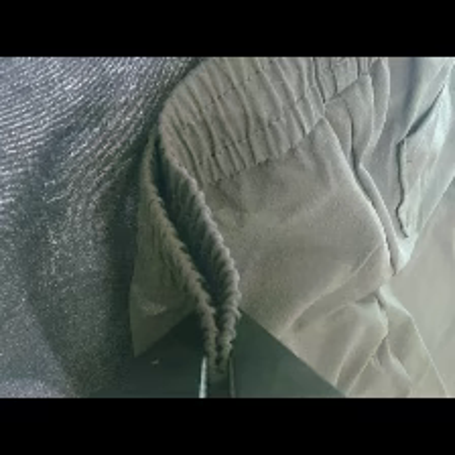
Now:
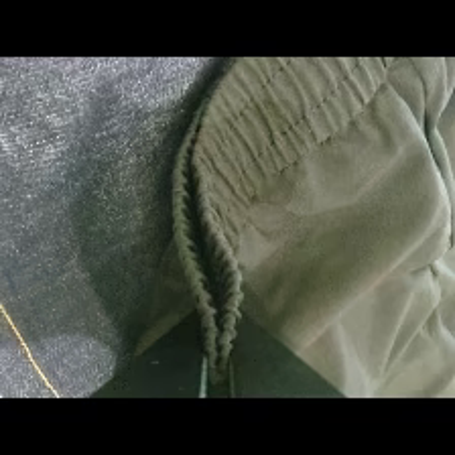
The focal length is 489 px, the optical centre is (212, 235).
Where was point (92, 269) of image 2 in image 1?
[40, 312]
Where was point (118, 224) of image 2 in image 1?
[68, 267]
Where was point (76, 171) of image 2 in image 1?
[24, 219]
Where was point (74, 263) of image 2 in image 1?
[21, 307]
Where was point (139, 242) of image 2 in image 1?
[88, 285]
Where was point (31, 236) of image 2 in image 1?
out of view
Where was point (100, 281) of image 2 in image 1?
[49, 324]
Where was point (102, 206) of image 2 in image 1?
[51, 250]
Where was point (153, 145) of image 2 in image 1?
[102, 192]
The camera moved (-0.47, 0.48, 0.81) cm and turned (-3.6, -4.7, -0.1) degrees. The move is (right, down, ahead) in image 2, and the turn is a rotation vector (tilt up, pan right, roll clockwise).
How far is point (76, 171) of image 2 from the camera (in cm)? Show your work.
Same point in image 1: (24, 219)
Lens distortion: small
With the camera's turn undone = (24, 219) rotated by (3.6, 4.7, 0.1) degrees = (68, 189)
Disparity in y = 189 - 171 = 18 px
Pixels from centre = 189 - 235 = -46 px
Depth = (focal length * move down - pixels from centre * move ahead) / disparity = (489 * 0.48 - (-46) * 0.81) / 18 = (234.72 - (-37.26)) / 18 = 271.98 / 18 = 15.1 cm
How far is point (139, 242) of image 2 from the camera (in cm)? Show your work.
Same point in image 1: (88, 285)
Lens distortion: small
With the camera's turn undone = (88, 285) rotated by (3.6, 4.7, 0.1) degrees = (130, 253)
Disparity in y = 253 - 242 = 11 px
Pixels from centre = 253 - 235 = 18 px
Depth = (focal length * move down - pixels from centre * move ahead) / disparity = (489 * 0.48 - 18 * 0.81) / 11 = (234.72 - 14.58) / 11 = 220.14 / 11 = 20.0 cm
